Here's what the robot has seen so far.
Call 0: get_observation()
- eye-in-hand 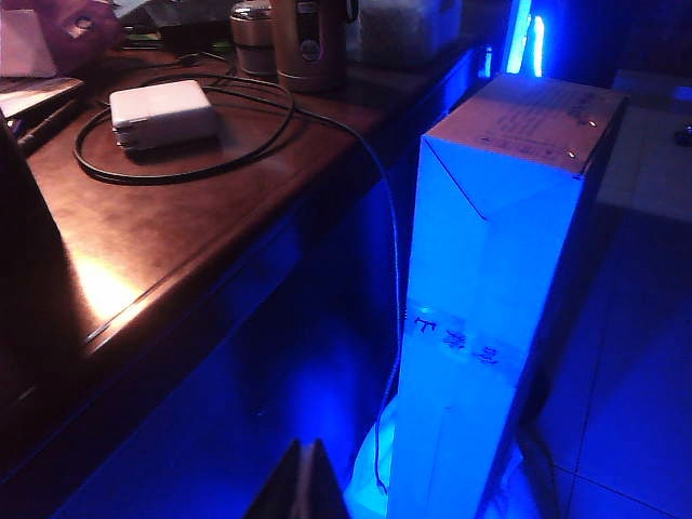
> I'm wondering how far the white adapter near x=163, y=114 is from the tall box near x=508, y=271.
0.299 m
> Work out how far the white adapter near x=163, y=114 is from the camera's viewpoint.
0.399 m
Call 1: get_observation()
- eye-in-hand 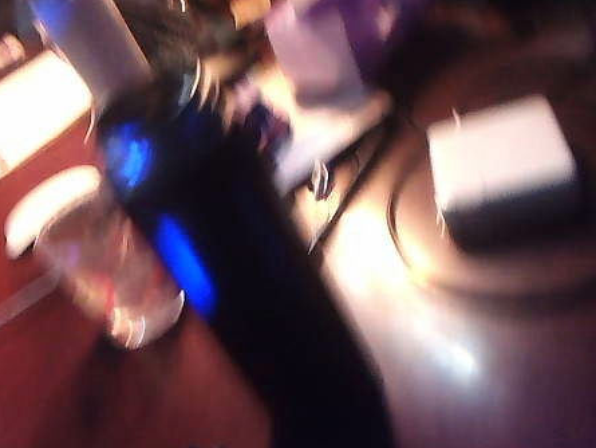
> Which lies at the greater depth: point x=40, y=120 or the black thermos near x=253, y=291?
Point x=40, y=120
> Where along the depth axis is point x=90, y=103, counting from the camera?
0.797 m
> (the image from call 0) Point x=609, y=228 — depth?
1.535 m
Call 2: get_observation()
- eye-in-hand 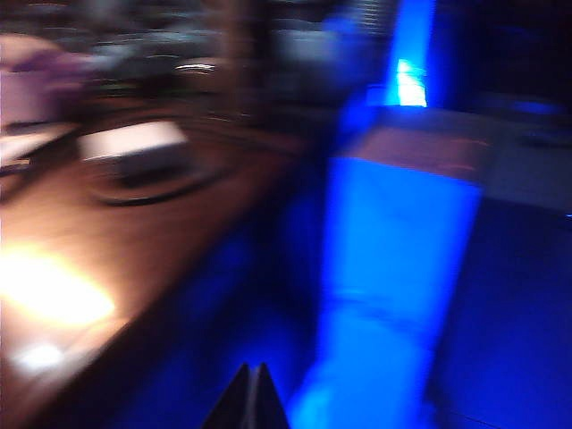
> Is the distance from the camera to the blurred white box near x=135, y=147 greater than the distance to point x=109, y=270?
Yes
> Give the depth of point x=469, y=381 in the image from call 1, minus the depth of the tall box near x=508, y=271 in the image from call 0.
-0.056 m
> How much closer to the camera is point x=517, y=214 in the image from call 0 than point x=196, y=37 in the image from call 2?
0.558 m
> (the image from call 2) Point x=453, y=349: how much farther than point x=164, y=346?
0.792 m
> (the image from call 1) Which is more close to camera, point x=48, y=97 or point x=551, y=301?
Point x=551, y=301
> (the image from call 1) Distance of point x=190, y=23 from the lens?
0.773 m
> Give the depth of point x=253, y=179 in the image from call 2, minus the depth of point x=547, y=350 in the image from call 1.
0.102 m
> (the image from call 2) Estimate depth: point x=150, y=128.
0.467 m
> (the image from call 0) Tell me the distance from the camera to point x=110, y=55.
0.616 m
